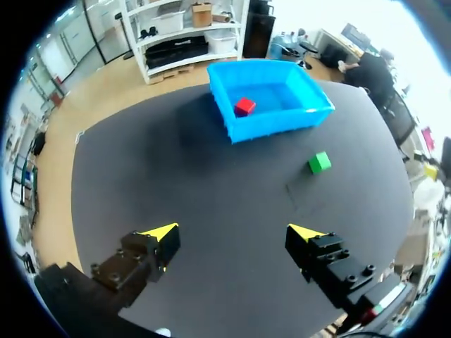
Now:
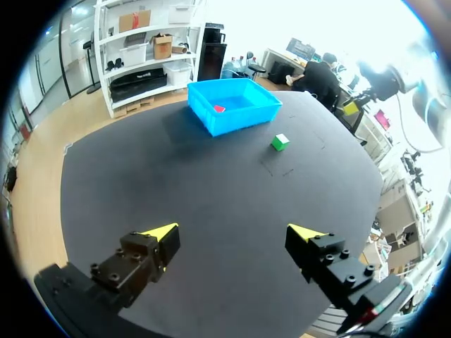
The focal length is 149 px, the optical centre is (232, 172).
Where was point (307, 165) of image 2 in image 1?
[343, 198]
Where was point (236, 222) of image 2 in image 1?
[232, 260]
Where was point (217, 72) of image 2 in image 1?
[265, 45]
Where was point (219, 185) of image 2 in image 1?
[225, 214]
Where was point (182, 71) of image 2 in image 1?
[225, 40]
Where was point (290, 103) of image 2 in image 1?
[342, 103]
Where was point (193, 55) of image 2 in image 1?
[237, 25]
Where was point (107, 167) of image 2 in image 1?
[112, 166]
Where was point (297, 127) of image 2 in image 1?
[345, 139]
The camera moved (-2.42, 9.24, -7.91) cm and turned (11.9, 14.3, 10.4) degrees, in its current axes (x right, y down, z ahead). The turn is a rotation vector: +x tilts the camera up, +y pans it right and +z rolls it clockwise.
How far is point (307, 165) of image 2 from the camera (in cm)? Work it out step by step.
Same point in image 1: (343, 198)
Lens distortion: too large to triangulate
Depth ≈ 36.5 cm
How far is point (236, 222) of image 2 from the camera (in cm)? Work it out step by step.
Same point in image 1: (232, 260)
Lens distortion: too large to triangulate
Depth ≈ 24.8 cm
